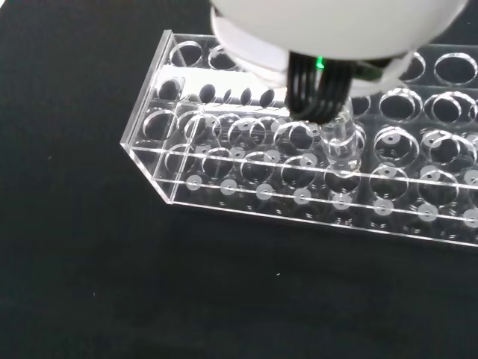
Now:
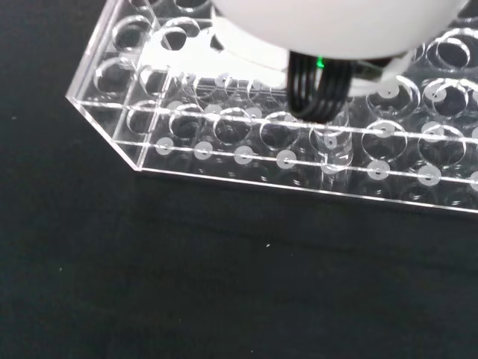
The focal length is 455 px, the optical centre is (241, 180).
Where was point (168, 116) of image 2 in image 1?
[200, 157]
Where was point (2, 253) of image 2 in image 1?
[48, 276]
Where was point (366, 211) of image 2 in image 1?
[372, 243]
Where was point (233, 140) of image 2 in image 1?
[256, 179]
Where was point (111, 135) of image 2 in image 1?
[152, 174]
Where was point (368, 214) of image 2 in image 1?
[374, 246]
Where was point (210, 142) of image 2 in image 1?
[234, 179]
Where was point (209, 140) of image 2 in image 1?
[233, 178]
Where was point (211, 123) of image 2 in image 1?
[238, 165]
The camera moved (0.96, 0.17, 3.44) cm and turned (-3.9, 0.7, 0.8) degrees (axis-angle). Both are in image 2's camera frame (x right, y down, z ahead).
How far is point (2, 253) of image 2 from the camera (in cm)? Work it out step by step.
Same point in image 1: (48, 276)
Lens distortion: small
Without the rotation = (48, 276) rotated by (3.9, -0.7, -0.8) degrees = (45, 247)
Shift in x = 45 - 2 = 43 px
Pixels from centre = 45 - 241 = -196 px
Depth = (focal length * move right - pixels from centre * move ahead) / shift = (455 * 0.96 - (-196) * 3.44) / 43 = (436.8 - (-674.24)) / 43 = 1111.04 / 43 = 25.8 cm
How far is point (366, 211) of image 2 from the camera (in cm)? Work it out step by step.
Same point in image 1: (372, 243)
Lens distortion: small
Without the rotation = (372, 243) rotated by (3.9, -0.7, -0.8) degrees = (366, 210)
Shift in y = 210 - 211 = -1 px, too small to triangulate
Depth ≈ 22.9 cm
